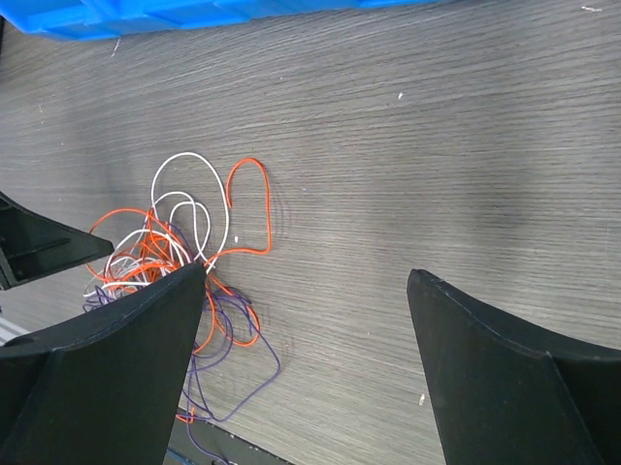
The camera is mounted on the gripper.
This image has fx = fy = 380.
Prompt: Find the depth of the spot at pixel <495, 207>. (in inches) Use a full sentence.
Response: The spot at pixel <495, 207> sits 8.2 in from the camera.

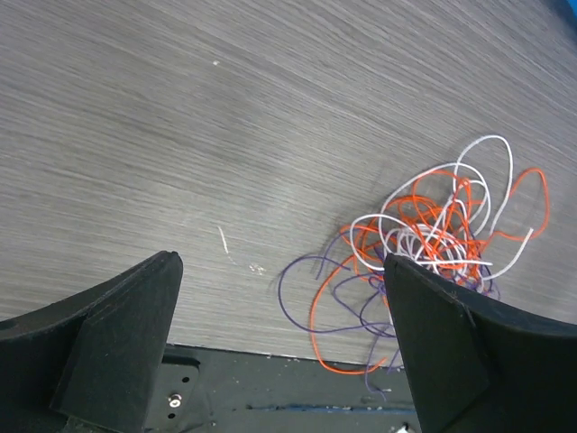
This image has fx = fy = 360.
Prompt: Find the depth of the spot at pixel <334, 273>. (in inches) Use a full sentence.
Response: The spot at pixel <334, 273> sits 12.6 in from the camera.

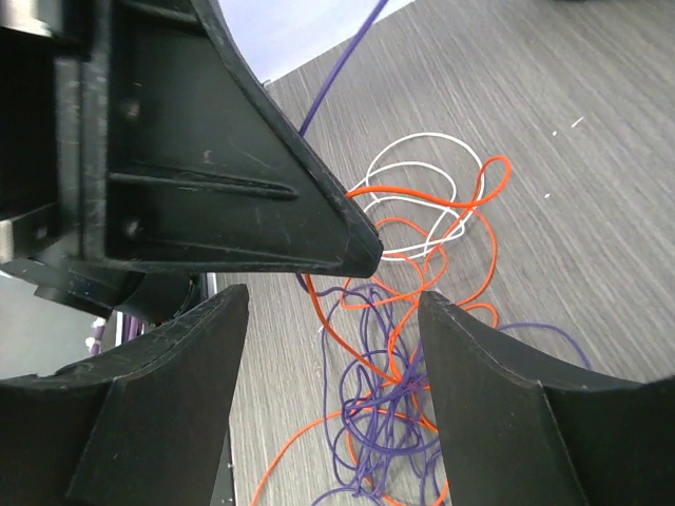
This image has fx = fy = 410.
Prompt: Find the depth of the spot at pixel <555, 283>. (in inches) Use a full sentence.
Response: The spot at pixel <555, 283> sits 10.5 in from the camera.

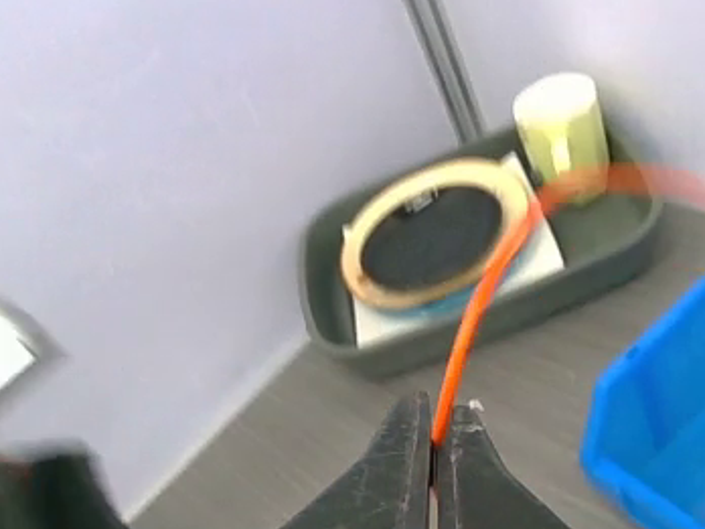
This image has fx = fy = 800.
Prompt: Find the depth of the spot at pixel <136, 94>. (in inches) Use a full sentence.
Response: The spot at pixel <136, 94> sits 29.1 in from the camera.

